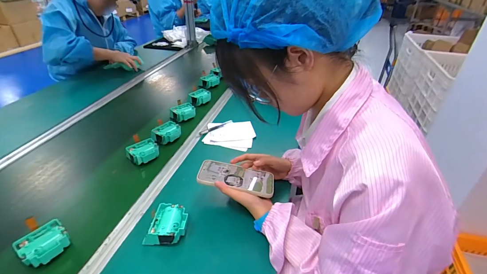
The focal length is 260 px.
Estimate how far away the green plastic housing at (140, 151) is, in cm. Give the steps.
Edge pixels: (128, 158), (158, 146)
Physical span across the view ≈ 9.3 cm
Apparent span = √((158 - 128)² + (158 - 146)²) = 32 px
Distance from the camera = focal length × physical span / apparent span = 260 × 9.3 / 32 = 75.6 cm
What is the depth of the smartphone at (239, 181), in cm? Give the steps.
Edge pixels: (198, 170), (274, 187)
Physical span across the view ≈ 17.3 cm
Apparent span = √((274 - 198)² + (187 - 170)²) = 78 px
Distance from the camera = focal length × physical span / apparent span = 260 × 17.3 / 78 = 57.7 cm
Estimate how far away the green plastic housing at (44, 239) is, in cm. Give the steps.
Edge pixels: (19, 259), (67, 231)
Physical span across the view ≈ 10.3 cm
Apparent span = √((67 - 19)² + (259 - 231)²) = 56 px
Distance from the camera = focal length × physical span / apparent span = 260 × 10.3 / 56 = 47.8 cm
